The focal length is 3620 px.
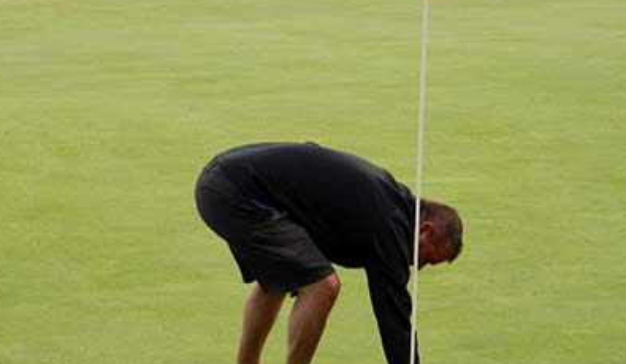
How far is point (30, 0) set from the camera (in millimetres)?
35248

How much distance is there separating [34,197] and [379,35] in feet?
37.1

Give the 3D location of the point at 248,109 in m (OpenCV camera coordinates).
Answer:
(-0.41, -0.46, 23.05)

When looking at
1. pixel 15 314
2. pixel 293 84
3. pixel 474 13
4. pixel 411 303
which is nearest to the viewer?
pixel 411 303

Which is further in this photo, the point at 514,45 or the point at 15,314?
the point at 514,45

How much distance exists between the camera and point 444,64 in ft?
87.3

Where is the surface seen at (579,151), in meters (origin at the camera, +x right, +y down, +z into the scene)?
(1.53, -0.18, 20.81)

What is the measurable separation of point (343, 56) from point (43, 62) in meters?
2.35

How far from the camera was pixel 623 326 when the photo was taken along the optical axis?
14.4 meters

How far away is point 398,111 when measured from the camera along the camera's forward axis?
2317 cm

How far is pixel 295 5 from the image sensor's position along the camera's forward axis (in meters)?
33.3

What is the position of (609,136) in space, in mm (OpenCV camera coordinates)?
(1769, -270, 21601)

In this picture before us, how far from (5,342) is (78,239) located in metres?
3.07

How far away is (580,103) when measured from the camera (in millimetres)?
23443

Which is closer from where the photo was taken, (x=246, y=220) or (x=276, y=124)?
(x=246, y=220)

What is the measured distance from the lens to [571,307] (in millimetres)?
14852

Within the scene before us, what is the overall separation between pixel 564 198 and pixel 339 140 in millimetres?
2851

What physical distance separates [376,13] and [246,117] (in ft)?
33.1

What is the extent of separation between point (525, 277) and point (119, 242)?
2233mm

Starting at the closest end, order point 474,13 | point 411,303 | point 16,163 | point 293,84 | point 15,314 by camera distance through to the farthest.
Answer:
point 411,303
point 15,314
point 16,163
point 293,84
point 474,13

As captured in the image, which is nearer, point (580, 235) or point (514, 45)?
point (580, 235)

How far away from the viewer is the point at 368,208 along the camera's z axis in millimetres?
12063

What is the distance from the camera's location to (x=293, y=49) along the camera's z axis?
27.9 m
